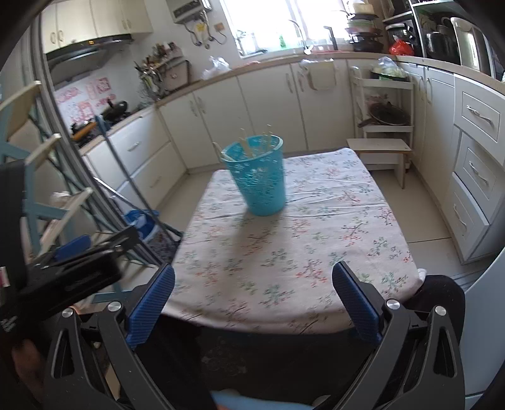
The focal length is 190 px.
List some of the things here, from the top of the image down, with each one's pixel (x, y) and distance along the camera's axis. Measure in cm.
1. clear plastic bag: [220, 66]; 121.4 cm
2. beige towel: [321, 75]; 88.0 cm
3. black frying pan: [114, 111]; 112.7 cm
4. black frying pan: [387, 114]; 88.9 cm
5. white rolling cart: [377, 132]; 94.6 cm
6. white wooden stool: [362, 145]; 91.3 cm
7. blue plastic basket: [259, 179]; 39.0 cm

